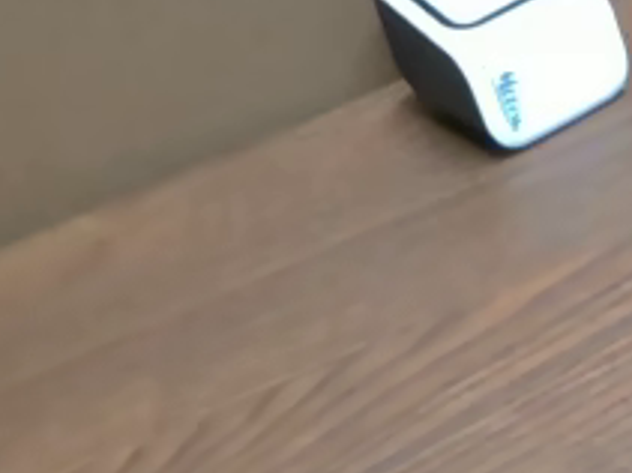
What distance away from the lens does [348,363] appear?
0.404 m

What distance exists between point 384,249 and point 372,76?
20.1cm

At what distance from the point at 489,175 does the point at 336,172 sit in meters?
0.097

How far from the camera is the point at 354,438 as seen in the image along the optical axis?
1.204 ft

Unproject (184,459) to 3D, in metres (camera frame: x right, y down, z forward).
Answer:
(-0.053, 0.088, 0.388)

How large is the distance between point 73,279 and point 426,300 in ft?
0.736

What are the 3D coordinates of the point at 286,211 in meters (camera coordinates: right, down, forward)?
(-0.017, -0.014, 0.533)

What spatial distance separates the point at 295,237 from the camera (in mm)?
505

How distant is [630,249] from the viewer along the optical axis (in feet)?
1.328

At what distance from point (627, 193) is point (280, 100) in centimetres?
26.2

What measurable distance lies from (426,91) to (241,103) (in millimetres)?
133

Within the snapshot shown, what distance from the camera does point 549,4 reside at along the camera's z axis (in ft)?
1.603

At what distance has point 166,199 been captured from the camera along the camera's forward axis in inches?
23.52

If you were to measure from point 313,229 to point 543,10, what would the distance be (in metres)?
0.160

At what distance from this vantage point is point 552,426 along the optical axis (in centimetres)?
33.8

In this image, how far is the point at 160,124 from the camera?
62.3 cm

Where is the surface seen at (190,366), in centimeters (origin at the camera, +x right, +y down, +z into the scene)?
(-5.7, 5.9, 44.1)

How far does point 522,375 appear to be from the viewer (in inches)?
14.36
